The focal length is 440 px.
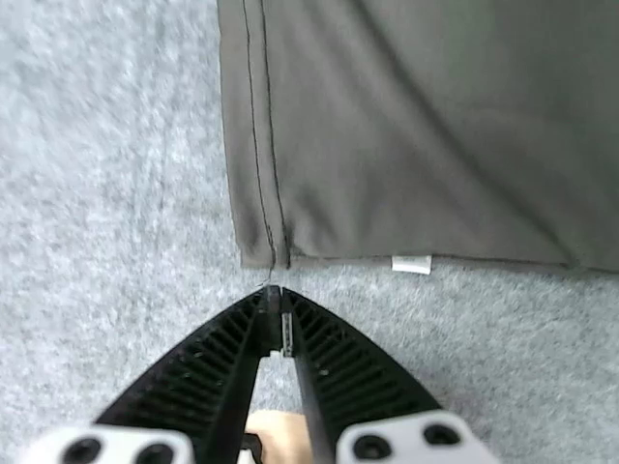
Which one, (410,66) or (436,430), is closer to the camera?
(436,430)

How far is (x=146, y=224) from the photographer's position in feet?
0.616

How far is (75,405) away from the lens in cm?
21.3

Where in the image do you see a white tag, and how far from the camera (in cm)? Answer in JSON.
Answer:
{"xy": [411, 264], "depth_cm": 19.3}

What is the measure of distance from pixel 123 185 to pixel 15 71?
0.058 metres

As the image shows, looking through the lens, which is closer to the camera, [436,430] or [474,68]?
[436,430]

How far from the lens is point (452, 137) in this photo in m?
0.178

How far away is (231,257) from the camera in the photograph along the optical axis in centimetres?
19.1

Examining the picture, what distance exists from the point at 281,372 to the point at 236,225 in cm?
7.4

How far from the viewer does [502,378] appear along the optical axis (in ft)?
0.682

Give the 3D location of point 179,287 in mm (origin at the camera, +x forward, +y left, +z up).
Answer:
(195, 53, -26)

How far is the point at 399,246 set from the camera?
7.52 inches

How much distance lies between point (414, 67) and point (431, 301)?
3.95 inches

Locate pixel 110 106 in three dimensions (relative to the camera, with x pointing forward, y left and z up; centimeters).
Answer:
(17.5, 7.4, 4.8)

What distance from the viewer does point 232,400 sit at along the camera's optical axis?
0.301 feet

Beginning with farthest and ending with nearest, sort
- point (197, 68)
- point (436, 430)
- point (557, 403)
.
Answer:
point (557, 403) → point (197, 68) → point (436, 430)

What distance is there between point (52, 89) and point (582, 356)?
0.258m

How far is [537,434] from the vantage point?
0.217 m
